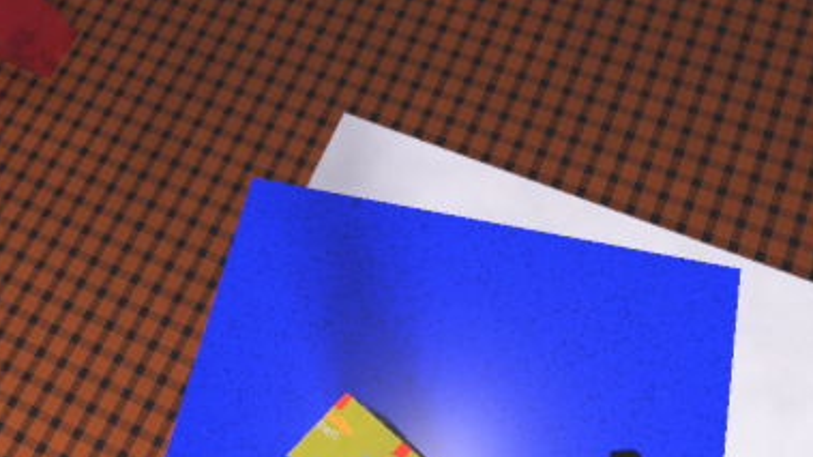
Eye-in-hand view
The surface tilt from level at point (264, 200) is 0°.
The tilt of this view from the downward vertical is 19°.
